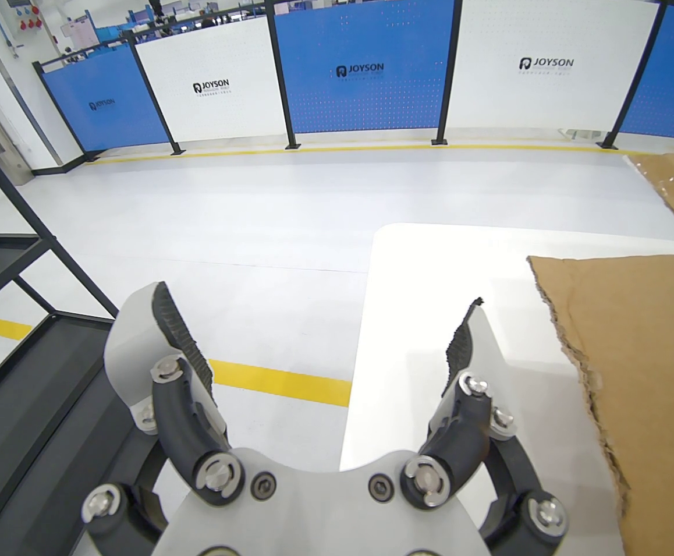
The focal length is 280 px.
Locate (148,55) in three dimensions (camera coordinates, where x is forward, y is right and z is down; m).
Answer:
(2.483, -1.789, -2.125)

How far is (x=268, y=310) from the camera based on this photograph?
1.296 meters

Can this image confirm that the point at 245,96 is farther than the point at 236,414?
Yes

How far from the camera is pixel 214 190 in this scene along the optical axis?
2239 mm

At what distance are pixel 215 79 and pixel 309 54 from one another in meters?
0.940

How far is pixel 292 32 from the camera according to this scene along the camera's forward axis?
7.353 feet

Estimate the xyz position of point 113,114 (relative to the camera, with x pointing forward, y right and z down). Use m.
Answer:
(2.898, -2.486, -1.838)

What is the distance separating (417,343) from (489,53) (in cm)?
274.8

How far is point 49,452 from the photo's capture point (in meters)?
0.636

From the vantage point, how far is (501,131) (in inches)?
98.18

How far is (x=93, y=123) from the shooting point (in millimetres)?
3001

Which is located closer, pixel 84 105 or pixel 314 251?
pixel 314 251

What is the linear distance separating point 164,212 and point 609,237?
7.934 feet

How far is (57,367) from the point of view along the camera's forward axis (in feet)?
2.482

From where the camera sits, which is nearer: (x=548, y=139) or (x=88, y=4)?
(x=548, y=139)

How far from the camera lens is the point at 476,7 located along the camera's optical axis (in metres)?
1.968

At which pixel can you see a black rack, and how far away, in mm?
(28, 351), 805 mm

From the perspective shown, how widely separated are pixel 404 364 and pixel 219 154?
313.4cm
